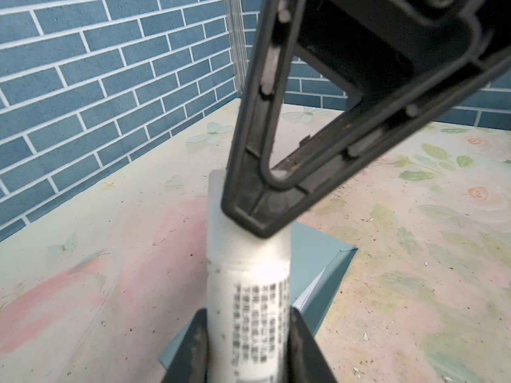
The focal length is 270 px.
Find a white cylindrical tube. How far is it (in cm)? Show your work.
Pixel: (248, 301)
Edges: (207, 276), (289, 276)
Size in the image = 289 - 207 = 82 px
Physical size: about 2.4 cm
Depth = focal length * physical size / size in the image = 270 * 2.4 / 82 = 7.9 cm
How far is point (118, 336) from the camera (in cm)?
29.2
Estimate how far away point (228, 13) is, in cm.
77.1
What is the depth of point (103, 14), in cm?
52.0
